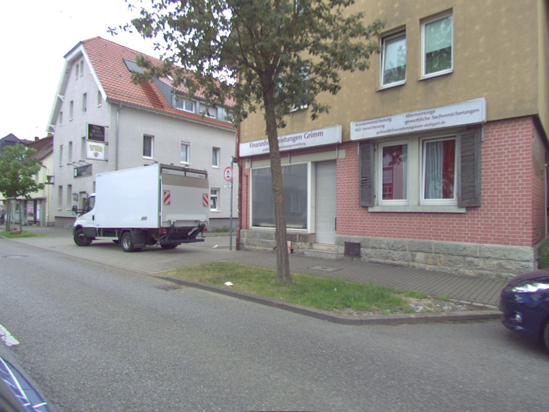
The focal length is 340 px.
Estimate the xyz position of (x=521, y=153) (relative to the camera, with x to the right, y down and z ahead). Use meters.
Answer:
(5.19, -1.08, 7.06)

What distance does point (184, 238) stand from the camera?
12958 millimetres

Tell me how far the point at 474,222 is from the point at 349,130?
403cm

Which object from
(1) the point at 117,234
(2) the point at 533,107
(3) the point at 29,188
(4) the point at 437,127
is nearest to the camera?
(2) the point at 533,107

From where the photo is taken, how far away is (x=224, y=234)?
90.0 ft

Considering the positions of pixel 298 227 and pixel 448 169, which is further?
pixel 298 227

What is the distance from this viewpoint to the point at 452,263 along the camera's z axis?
7857 millimetres

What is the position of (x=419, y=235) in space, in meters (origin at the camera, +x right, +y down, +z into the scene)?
(3.63, 0.71, 8.48)

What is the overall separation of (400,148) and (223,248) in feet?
31.7

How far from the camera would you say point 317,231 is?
36.0 feet

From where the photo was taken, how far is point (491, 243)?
7.40 metres

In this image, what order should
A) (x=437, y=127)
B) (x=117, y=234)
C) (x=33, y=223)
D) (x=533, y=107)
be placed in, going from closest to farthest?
(x=533, y=107) < (x=437, y=127) < (x=117, y=234) < (x=33, y=223)

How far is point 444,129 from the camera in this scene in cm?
808

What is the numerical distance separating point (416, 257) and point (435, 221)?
38.7 inches

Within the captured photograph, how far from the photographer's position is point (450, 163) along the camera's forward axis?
840 centimetres

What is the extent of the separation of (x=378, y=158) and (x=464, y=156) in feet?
7.18

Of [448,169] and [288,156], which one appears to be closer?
[448,169]

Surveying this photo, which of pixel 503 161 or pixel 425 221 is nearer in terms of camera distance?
pixel 503 161

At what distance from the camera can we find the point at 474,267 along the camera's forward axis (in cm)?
759

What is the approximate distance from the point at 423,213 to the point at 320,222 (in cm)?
333

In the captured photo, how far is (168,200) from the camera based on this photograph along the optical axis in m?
11.7

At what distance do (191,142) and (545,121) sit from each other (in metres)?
21.9

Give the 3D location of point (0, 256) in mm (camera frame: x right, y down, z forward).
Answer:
(-9429, 1697, 12064)
